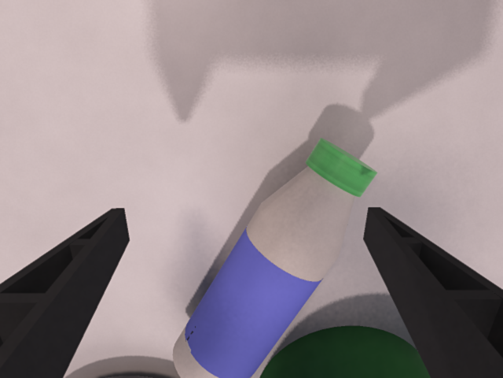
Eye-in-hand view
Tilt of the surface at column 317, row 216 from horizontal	21 degrees
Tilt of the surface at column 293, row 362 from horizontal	88 degrees
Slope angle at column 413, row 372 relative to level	88 degrees
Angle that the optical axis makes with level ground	71 degrees
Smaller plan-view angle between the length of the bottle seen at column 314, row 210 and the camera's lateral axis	60 degrees
